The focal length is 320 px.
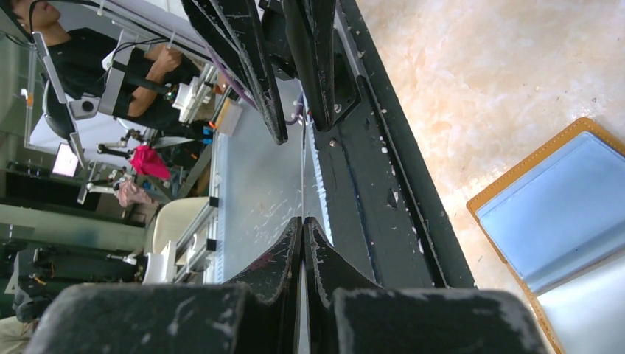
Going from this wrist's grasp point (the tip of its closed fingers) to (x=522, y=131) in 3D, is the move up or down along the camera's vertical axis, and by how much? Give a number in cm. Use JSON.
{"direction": "up", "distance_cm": 5.9}

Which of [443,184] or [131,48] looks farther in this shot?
[131,48]

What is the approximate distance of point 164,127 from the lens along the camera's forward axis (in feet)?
5.119

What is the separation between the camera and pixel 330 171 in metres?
0.449

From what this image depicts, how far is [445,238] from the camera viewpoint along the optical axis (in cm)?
29.1

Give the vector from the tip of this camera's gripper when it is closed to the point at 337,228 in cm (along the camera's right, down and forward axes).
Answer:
(3.5, 4.2, 25.8)

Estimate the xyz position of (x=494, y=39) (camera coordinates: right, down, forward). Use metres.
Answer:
(0.171, -0.132, 0.298)

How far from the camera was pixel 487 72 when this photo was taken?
29.4 cm

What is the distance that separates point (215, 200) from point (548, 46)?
0.734m

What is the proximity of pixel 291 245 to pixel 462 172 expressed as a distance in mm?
236

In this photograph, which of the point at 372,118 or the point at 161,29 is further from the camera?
the point at 161,29

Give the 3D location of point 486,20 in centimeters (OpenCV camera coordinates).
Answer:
(17.1, -15.6, 31.0)

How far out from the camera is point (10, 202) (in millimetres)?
3631

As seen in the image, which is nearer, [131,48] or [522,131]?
[522,131]

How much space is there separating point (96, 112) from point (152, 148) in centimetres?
237.2

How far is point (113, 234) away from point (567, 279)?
16.331 ft

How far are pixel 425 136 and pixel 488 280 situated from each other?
0.153 meters

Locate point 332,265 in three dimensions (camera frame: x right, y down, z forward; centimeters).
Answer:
(0.6, 2.4, 8.9)

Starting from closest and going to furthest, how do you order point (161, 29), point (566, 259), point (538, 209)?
point (566, 259) → point (538, 209) → point (161, 29)

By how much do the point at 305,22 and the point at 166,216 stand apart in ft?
4.992

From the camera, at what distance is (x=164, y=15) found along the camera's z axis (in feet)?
2.271

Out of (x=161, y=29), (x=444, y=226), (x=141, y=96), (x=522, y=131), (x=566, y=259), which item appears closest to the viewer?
(x=566, y=259)

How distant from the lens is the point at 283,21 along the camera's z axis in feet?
1.339

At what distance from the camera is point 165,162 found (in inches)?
128.11

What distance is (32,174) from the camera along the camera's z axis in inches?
142.66

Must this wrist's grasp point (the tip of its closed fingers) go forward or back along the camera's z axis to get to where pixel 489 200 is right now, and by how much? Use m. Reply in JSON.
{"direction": "forward", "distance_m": 0.105}

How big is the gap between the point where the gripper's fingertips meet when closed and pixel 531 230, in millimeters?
175
